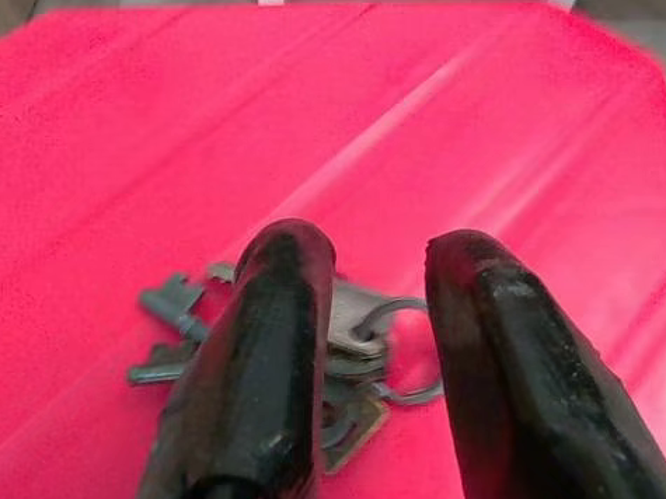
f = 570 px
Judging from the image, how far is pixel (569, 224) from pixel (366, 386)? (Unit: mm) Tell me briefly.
Around 86 mm.
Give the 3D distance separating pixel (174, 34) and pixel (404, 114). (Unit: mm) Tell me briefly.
About 93 mm apart.
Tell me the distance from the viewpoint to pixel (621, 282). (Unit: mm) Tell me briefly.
I'd say 161 mm.
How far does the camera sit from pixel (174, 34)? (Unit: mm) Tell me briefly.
The depth is 215 mm.
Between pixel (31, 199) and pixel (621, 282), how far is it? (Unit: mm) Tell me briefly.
Roughly 182 mm.
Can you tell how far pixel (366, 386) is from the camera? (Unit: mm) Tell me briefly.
I'd estimate 142 mm.
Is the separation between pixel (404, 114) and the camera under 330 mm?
Yes.
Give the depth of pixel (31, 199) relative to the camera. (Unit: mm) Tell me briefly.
The depth is 181 mm.
